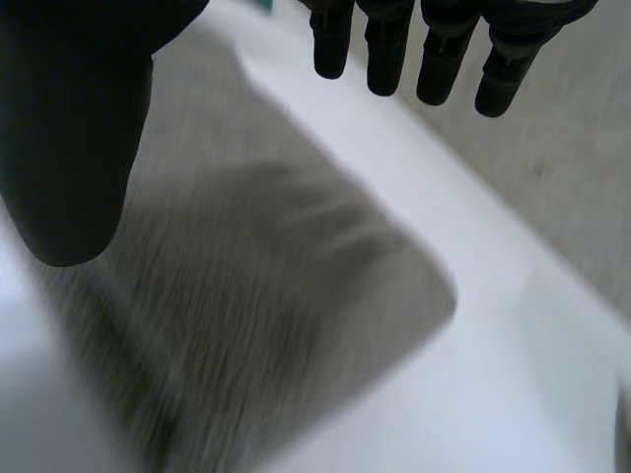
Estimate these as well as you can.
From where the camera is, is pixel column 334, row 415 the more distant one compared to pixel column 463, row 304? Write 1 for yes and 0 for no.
0

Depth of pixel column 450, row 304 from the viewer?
The camera is separated from pixel column 450, row 304 by 316 mm.

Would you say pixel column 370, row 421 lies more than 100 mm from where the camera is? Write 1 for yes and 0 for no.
1

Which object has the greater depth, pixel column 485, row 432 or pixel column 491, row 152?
Of pixel column 485, row 432 and pixel column 491, row 152, the more remote from the camera is pixel column 491, row 152.

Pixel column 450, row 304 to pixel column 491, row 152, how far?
Measured in 3D, the distance from pixel column 450, row 304 to pixel column 491, row 152 is 427 mm.

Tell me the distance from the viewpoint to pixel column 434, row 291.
From the viewpoint of this photo, pixel column 434, row 291 is 315 mm away.

